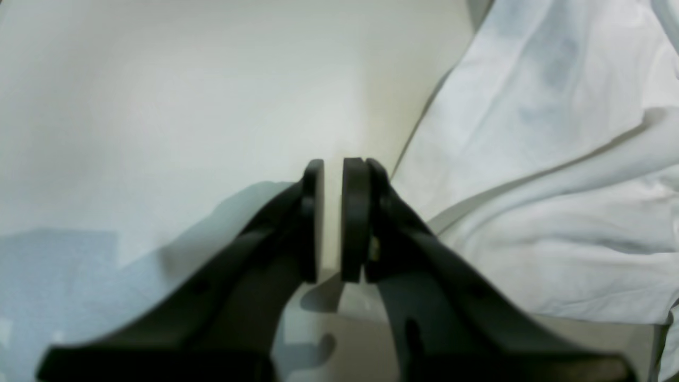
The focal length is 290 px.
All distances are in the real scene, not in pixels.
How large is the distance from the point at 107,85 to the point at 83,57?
1.5 cm

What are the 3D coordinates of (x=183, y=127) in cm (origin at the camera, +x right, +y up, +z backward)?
(-7.7, 3.2, -13.8)

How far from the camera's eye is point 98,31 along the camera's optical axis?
0.414 ft

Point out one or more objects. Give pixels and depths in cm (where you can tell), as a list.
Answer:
- t-shirt (531, 159)
- table (159, 106): 13.4 cm

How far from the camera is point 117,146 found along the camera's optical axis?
0.423ft

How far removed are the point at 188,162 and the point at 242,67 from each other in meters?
0.055

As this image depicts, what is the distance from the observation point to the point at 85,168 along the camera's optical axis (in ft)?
0.411

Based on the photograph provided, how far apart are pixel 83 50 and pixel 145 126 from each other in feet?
0.130

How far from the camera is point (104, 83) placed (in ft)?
0.417

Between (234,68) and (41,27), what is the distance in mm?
79

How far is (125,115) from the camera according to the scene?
0.130m

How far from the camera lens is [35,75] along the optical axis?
0.119 m

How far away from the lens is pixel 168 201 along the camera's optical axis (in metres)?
0.136

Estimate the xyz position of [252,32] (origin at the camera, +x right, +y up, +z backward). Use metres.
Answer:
(-0.047, 0.083, -0.147)

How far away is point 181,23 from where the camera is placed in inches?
5.39
